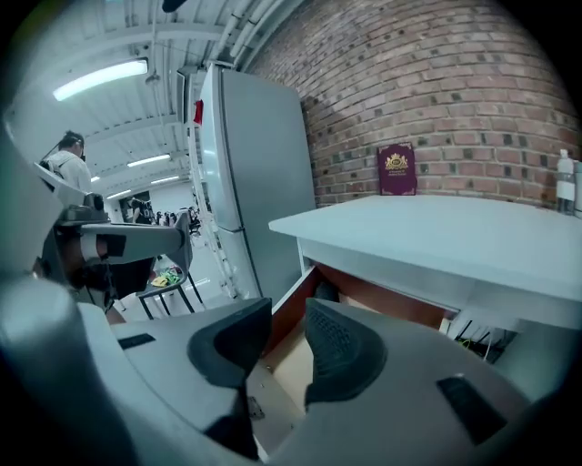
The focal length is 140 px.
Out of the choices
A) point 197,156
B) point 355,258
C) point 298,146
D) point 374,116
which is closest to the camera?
point 355,258

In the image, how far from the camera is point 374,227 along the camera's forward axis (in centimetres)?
15.6

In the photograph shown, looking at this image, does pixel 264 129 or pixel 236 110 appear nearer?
pixel 236 110

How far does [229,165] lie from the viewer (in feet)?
1.711

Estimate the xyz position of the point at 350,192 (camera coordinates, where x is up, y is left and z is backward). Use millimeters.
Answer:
(215, -339, -717)

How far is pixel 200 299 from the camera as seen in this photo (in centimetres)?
104.0

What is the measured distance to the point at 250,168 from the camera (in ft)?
1.885

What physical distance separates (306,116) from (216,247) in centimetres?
116.5

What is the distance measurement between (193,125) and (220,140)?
0.662 metres

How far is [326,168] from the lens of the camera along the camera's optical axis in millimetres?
789

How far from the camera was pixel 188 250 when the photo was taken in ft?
2.694

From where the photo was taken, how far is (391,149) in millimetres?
449

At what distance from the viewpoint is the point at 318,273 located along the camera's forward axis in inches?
13.57

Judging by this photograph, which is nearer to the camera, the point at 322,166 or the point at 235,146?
the point at 235,146

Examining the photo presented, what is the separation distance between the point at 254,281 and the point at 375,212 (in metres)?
0.615

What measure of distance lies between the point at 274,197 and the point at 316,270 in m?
0.452

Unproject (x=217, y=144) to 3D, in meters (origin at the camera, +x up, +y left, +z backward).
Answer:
(0.354, 0.295, -0.469)
